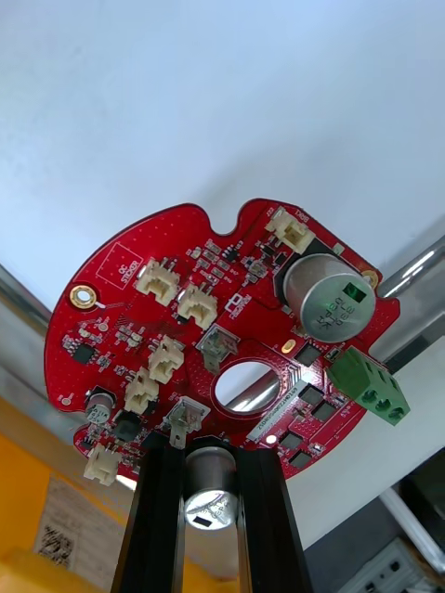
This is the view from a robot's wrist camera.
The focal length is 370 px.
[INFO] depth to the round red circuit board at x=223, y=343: 100 mm
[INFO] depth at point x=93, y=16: 126 mm
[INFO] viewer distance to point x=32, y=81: 128 mm
